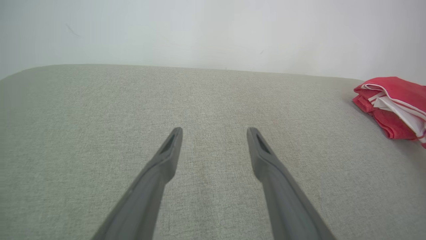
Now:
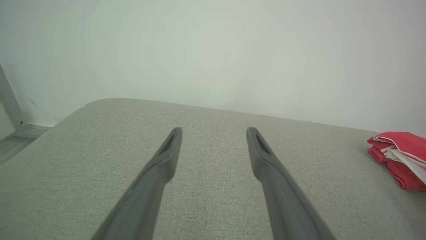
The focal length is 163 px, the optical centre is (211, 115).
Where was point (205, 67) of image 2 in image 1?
[163, 15]
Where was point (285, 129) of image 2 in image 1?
[265, 85]
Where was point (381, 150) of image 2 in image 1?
[369, 98]
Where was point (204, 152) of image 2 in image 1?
[164, 126]
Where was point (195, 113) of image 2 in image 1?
[153, 76]
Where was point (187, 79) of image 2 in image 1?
[142, 33]
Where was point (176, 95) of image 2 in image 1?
[133, 56]
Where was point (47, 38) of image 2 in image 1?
out of view
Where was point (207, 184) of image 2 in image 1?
hidden
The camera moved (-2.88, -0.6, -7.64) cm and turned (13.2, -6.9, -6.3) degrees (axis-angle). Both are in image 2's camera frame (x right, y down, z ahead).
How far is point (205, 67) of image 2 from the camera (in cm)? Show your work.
Same point in image 1: (163, 15)
Lens distortion: small
With the camera's turn undone = (163, 15) rotated by (-13.2, 6.9, 6.3) degrees = (195, 60)
Disparity in x = 195 - 205 = -10 px
Pixels from centre = 195 - 211 = -16 px
Depth = (focal length · move right - pixels from centre · move ahead) / disparity = (163 · (-2.88) - (-16) · (-7.64)) / (-10) = (-469.44 - 122.24) / (-10) = -591.68 / (-10) = 59.2 cm
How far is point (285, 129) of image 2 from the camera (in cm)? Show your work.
Same point in image 1: (265, 85)
Lens distortion: small
With the camera's turn undone = (265, 85) rotated by (-13.2, 6.9, 6.3) degrees = (288, 130)
Disparity in x = 288 - 285 = 3 px, too small to triangulate
Estimated depth ≈ 43.1 cm
